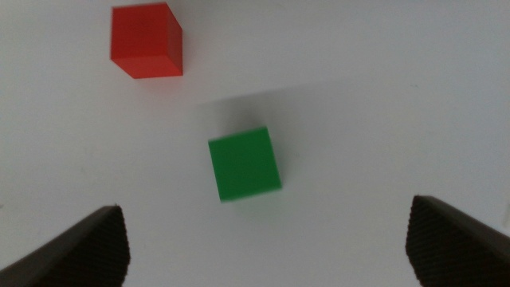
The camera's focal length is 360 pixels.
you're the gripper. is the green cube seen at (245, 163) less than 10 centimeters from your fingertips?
No

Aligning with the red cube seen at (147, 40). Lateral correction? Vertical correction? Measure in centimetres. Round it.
Left by 10 centimeters / up by 5 centimeters

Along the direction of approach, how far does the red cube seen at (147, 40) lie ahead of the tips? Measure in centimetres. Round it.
22 centimeters

